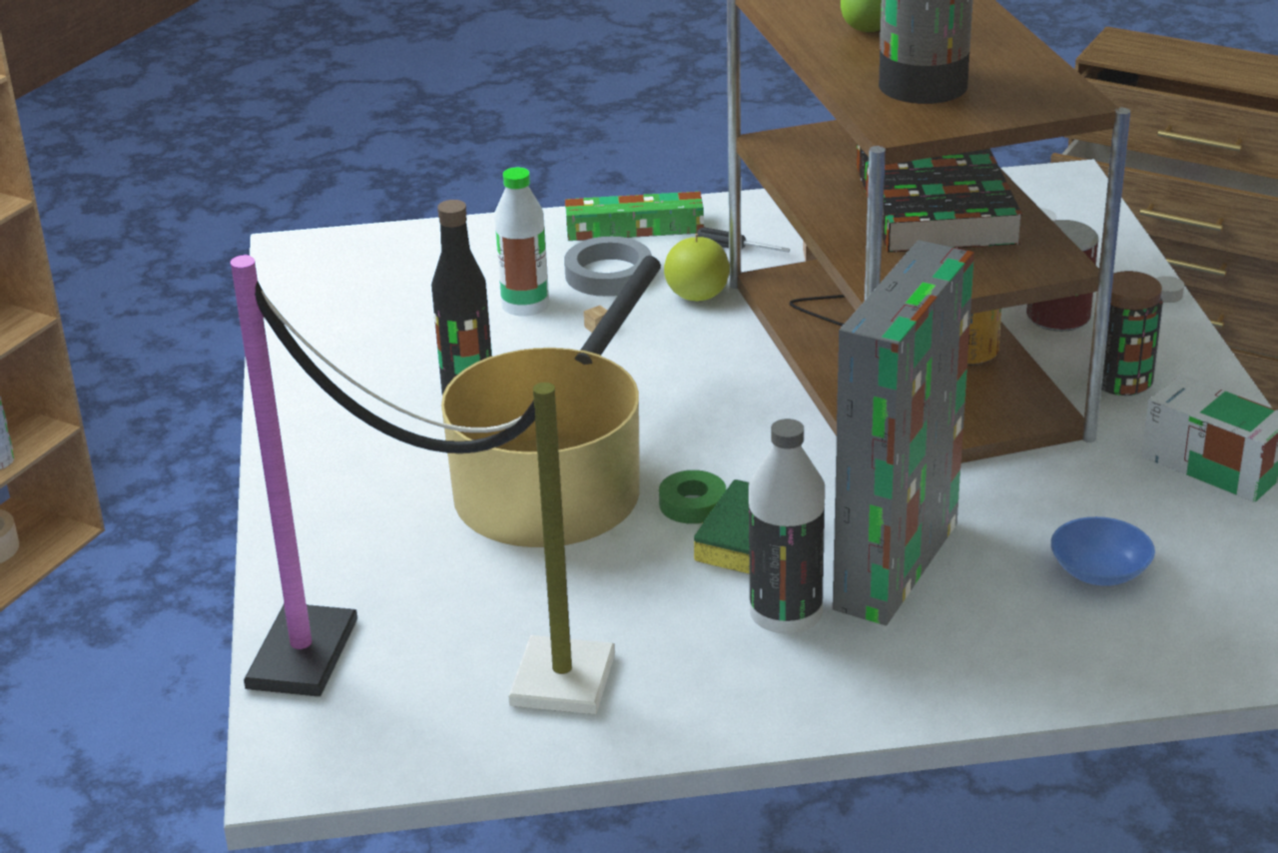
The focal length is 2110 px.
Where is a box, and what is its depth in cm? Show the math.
Location: (1213, 436)
Opposite edges: (1198, 480), (1230, 393)
Size in the image = sqrt((1230 - 1198)**2 + (480 - 393)**2) = 93 px
Real size ~ 9.5 cm
Distance from the camera = focal length * real size / size in the image = 2110 * 9.5 / 93 = 215.5 cm
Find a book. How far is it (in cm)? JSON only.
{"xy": [946, 202], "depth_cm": 220.2}
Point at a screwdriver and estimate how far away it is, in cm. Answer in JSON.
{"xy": [724, 240], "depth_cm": 261.0}
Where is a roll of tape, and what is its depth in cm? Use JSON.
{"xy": [686, 486], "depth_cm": 217.0}
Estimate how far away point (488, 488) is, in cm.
208.6
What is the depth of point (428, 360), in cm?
241.9
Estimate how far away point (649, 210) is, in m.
2.63
